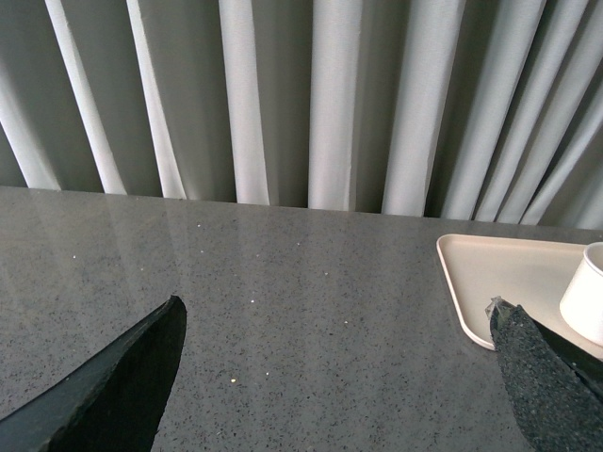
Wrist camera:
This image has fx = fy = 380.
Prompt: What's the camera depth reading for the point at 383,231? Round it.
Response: Approximately 0.61 meters

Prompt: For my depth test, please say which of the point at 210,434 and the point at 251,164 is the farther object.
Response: The point at 251,164

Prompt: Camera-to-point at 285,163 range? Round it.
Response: Approximately 0.65 meters

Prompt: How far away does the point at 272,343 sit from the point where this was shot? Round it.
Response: Approximately 0.40 meters

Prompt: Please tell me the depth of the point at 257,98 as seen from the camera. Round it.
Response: Approximately 0.55 meters

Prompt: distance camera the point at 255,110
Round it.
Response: Approximately 0.57 meters

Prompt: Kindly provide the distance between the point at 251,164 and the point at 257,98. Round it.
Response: Approximately 0.12 meters

